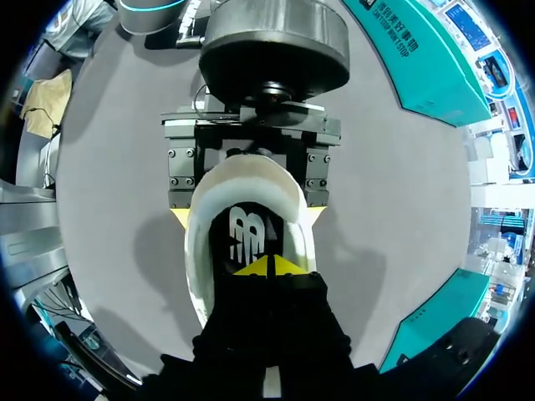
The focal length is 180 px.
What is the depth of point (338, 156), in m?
0.192
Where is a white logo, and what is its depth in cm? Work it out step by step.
Position in the image: (247, 229)
Endpoints: (231, 236), (264, 236)
Size in the image = 264 - 231 = 33 px
Real size ≈ 2.7 cm
Distance = focal length * real size / size in the image = 180 * 2.7 / 33 = 14.7 cm
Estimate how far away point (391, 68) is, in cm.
19.9
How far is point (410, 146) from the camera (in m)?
0.212
